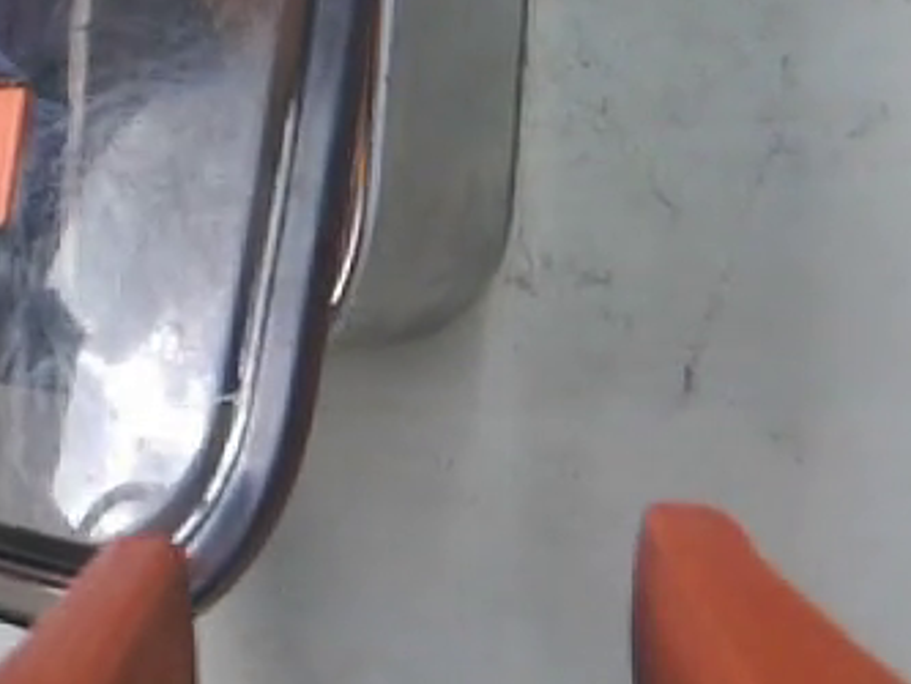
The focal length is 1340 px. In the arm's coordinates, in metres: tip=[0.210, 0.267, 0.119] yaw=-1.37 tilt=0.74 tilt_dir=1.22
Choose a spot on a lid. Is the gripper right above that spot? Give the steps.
Lid: pixel (83, 75)
Spot straight below the gripper: (894, 475)
Offset right in the picture ~ -0.113 m
Offset up in the picture ~ 0.065 m
Picture right, in the arm's axes = (cos(yaw), sin(yaw)) = (cos(-1.37), sin(-1.37)) = (0.199, -0.980)
Picture up, in the arm's axes = (-sin(yaw), cos(yaw)) = (0.980, 0.199)
Move = offset right * picture right + offset up * picture up = -0.113 * (0.199, -0.980) + 0.065 * (0.980, 0.199) = (0.041, 0.124) m
Target = tip + move = (0.210, 0.267) + (0.041, 0.124) = (0.251, 0.391) m
Distance to move = sqrt(0.041**2 + 0.124**2) = 0.131 m
Lined up (within 0.02 m)? 0.131 >= 0.02, so no
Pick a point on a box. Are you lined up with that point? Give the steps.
Box: pixel (450, 15)
Spot straight below the gripper: (894, 475)
Offset right in the picture ~ -0.072 m
Offset up in the picture ~ 0.080 m
Picture right, in the arm's axes = (cos(yaw), sin(yaw)) = (cos(-1.37), sin(-1.37)) = (0.199, -0.980)
Picture up, in the arm's axes = (-sin(yaw), cos(yaw)) = (0.980, 0.199)
Move = offset right * picture right + offset up * picture up = -0.072 * (0.199, -0.980) + 0.080 * (0.980, 0.199) = (0.064, 0.086) m
Target = tip + move = (0.210, 0.267) + (0.064, 0.086) = (0.274, 0.353) m
Distance to move = sqrt(0.064**2 + 0.086**2) = 0.107 m
Lined up (within 0.02 m)? 0.107 >= 0.02, so no
